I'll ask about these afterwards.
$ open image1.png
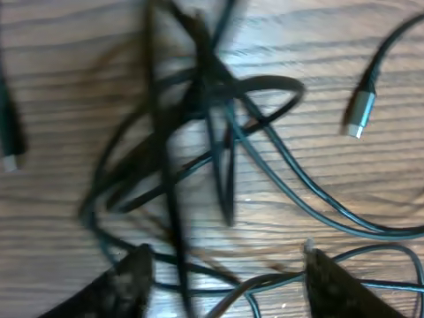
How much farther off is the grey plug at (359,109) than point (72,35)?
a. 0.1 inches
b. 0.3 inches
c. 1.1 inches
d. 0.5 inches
c
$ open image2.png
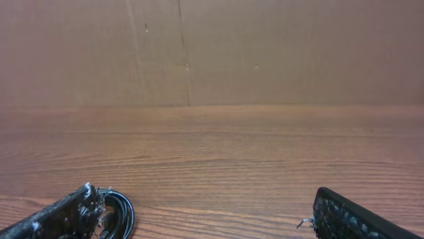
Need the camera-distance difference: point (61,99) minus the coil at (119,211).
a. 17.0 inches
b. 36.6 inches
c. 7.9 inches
a
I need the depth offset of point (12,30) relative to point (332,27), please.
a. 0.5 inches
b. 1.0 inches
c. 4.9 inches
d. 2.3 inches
c
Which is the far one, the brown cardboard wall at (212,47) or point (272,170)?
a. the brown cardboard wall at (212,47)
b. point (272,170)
a
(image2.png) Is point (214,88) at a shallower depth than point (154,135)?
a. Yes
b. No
b
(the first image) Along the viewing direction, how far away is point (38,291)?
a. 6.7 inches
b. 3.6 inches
a
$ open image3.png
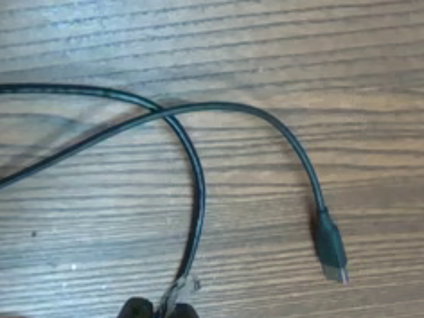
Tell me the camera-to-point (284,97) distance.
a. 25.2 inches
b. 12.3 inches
b
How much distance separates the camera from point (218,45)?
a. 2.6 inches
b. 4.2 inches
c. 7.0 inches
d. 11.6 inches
d
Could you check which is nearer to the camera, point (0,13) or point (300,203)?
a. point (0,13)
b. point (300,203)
a
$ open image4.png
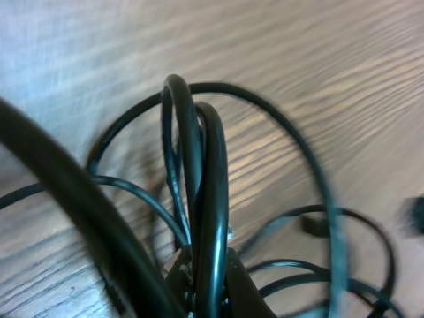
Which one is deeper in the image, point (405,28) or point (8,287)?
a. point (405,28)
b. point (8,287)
a
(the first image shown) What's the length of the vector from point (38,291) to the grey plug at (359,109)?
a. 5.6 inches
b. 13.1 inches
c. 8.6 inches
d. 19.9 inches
c
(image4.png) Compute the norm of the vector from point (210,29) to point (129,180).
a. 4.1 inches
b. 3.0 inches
a
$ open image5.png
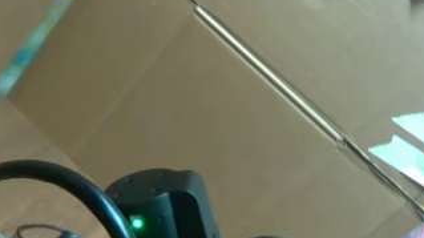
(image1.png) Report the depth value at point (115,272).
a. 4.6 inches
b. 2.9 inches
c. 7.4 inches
b
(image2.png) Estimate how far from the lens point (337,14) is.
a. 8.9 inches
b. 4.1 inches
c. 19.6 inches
c
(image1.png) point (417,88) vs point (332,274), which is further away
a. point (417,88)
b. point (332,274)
a
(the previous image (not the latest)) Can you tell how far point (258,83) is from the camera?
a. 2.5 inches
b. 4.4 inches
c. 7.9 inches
c
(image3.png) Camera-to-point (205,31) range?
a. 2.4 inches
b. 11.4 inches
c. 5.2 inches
b
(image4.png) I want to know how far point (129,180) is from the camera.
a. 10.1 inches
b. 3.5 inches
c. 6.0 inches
c
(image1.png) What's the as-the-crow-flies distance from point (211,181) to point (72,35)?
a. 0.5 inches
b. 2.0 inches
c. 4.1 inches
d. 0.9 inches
c
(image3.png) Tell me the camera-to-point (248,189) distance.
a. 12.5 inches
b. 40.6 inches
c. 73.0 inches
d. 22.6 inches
a
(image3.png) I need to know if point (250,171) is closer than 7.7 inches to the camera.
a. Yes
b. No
b
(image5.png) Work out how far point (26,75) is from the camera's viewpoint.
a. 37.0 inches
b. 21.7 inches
a
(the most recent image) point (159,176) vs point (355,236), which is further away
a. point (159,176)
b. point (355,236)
b
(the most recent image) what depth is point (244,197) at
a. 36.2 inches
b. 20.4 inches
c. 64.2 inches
a
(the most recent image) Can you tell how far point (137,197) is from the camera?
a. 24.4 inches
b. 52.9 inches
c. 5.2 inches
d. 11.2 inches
d
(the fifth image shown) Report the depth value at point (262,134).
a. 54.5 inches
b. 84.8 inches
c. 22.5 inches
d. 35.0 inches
d
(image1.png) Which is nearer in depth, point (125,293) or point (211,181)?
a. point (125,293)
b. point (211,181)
a
